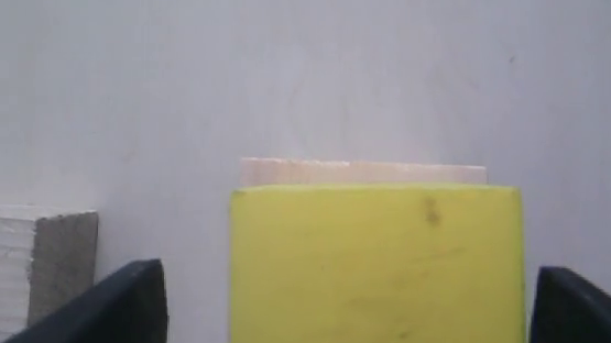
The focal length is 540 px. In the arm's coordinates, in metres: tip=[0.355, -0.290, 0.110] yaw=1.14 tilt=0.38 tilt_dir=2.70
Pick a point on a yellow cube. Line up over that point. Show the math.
Yellow cube: pixel (374, 317)
Going straight down, the gripper lands at: (357, 303)
Error right in the image: about 0.003 m
Error up in the image: about 0.000 m
Image right, in the arm's axes = (cos(yaw), sin(yaw)) = (cos(1.14), sin(1.14)) = (0.418, 0.909)
Image up, in the arm's axes = (-sin(yaw), cos(yaw)) = (-0.909, 0.418)
Move = error right * image right + error up * image up = 0.003 * (0.418, 0.909) + 0.000 * (-0.909, 0.418) = (0.001, 0.003) m
Goal = tip + move = (0.355, -0.290) + (0.001, 0.003) = (0.356, -0.287) m
Length of the move = sqrt(0.001^2 + 0.003^2) = 0.003 m
Lined up before the move (within 0.02 m)? 0.003 < 0.02, so yes
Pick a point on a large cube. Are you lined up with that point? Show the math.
Large cube: pixel (363, 170)
Going straight down, the gripper lands at: (357, 303)
Error right in the image: about 0.003 m
Error up in the image: about 0.029 m
Image right, in the arm's axes = (cos(yaw), sin(yaw)) = (cos(1.14), sin(1.14)) = (0.418, 0.909)
Image up, in the arm's axes = (-sin(yaw), cos(yaw)) = (-0.909, 0.418)
Move = error right * image right + error up * image up = 0.003 * (0.418, 0.909) + 0.029 * (-0.909, 0.418) = (-0.025, 0.015) m
Goal = tip + move = (0.355, -0.290) + (-0.025, 0.015) = (0.330, -0.275) m
Length of the move = sqrt((-0.025)^2 + 0.015^2) = 0.029 m
Lined up (within 0.02 m)? 0.029 >= 0.02, so no
